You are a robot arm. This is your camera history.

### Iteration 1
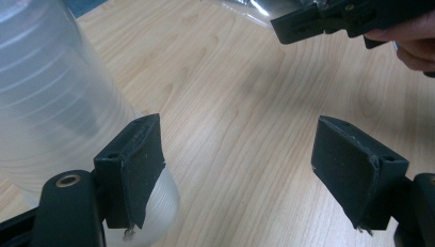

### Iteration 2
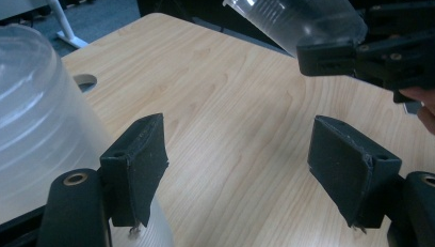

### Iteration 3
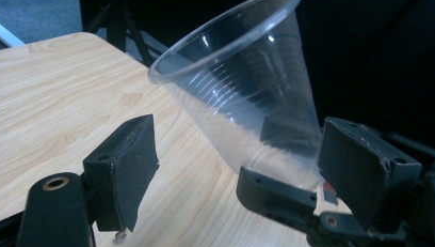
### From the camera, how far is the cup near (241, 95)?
8.8 cm

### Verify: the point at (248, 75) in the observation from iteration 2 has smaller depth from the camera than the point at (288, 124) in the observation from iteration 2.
no

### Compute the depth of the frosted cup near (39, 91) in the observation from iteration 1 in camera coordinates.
7.0 cm

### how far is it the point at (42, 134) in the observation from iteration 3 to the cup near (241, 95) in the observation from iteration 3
27.2 cm

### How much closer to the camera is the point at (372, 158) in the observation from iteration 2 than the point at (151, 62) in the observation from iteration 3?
129.2 cm

